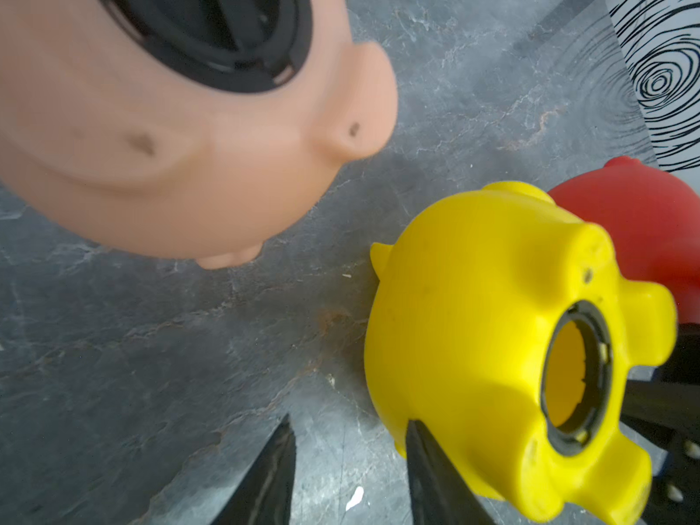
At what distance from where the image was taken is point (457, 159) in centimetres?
23.5

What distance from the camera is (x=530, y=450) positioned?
7.4cm

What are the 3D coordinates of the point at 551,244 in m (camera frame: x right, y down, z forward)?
(0.056, -0.005, 0.083)

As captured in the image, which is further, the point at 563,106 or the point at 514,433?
the point at 563,106

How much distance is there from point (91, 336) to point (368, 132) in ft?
0.401

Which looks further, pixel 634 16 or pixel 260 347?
pixel 634 16

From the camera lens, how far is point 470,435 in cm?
8.3

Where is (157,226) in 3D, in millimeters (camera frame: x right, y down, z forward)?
(-44, -8, 67)

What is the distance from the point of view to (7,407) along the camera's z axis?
97mm

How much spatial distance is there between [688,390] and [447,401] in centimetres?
11.1

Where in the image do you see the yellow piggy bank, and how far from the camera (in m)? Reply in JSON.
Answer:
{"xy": [477, 318], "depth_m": 0.088}

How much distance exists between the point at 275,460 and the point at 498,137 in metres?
0.293

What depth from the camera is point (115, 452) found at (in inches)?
4.21

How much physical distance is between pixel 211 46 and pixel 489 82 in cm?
29.8

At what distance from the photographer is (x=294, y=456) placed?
91 mm

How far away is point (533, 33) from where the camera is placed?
1.150 ft

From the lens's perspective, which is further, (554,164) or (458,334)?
(554,164)

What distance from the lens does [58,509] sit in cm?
9.8
